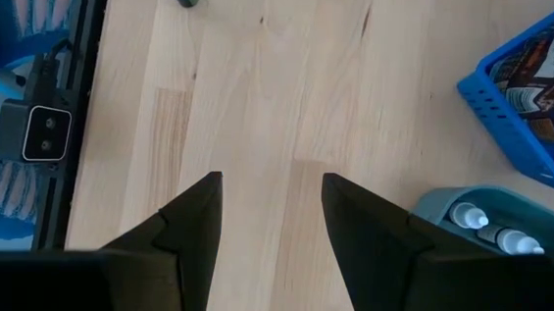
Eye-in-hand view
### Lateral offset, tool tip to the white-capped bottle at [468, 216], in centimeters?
14.2 to the right

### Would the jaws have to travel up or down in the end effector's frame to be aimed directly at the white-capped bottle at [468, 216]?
down

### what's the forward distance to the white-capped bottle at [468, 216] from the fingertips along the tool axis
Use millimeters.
87

